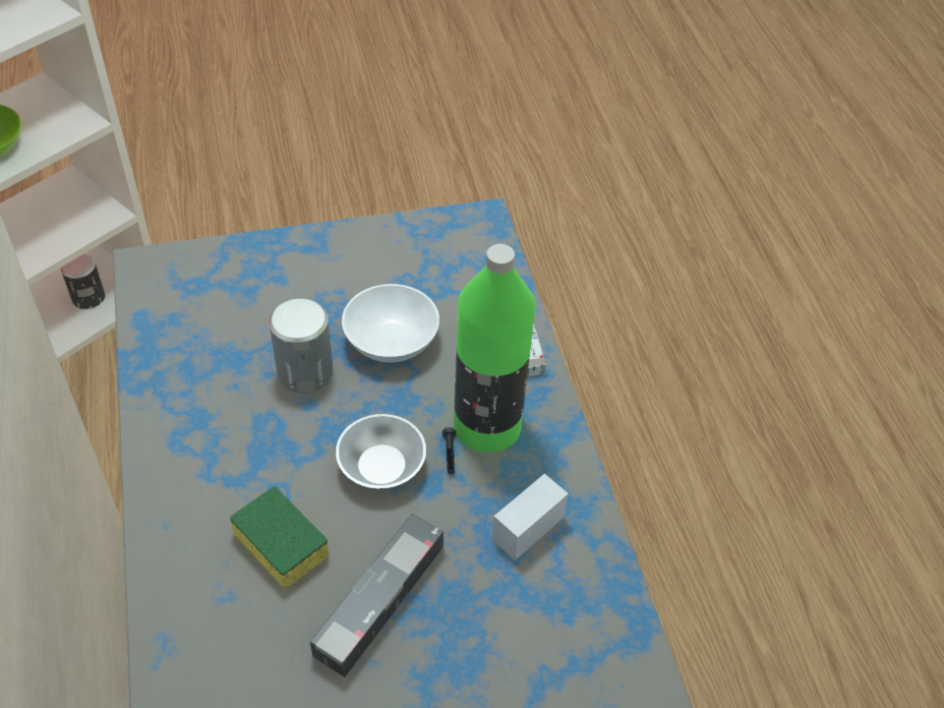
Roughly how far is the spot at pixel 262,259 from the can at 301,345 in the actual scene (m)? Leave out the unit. 0.28
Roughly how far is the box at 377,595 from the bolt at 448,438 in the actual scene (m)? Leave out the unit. 0.25
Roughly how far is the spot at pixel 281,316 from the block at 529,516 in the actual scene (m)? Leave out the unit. 0.40
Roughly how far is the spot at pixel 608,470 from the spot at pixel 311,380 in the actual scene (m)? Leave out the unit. 1.00
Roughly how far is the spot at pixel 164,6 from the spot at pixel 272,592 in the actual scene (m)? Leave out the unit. 2.52
